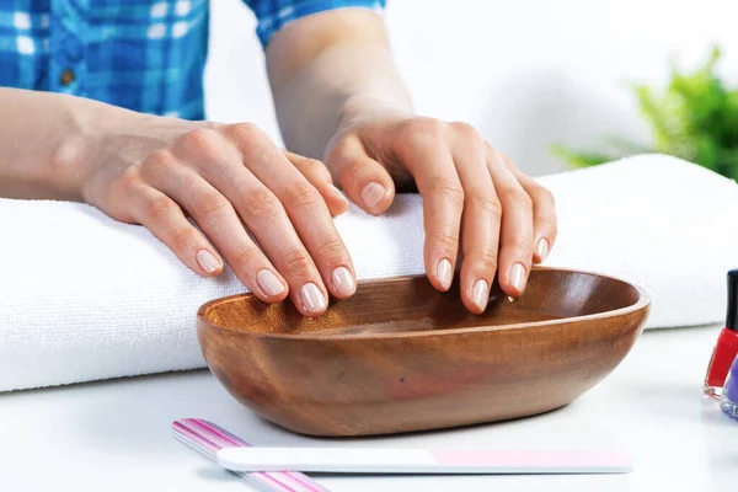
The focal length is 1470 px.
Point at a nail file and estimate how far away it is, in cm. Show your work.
Location: (417, 459)
Opposite edges: (218, 459), (631, 463)
Size in pixels = √((631 - 218)² + (463 - 459)²) = 413 px
Real size ≈ 17.4 cm
Depth = focal length × real size / size in pixels = 1470 × 17.4 / 413 = 61.9 cm
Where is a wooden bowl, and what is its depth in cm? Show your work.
Location: (420, 353)
Opposite edges: (213, 368), (637, 335)
Size in pixels = √((637 - 213)² + (368 - 335)²) = 425 px
Real size ≈ 18.7 cm
Depth = focal length × real size / size in pixels = 1470 × 18.7 / 425 = 64.7 cm
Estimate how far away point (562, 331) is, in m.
0.644
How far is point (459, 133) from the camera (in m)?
0.838
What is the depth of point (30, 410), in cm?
71.7
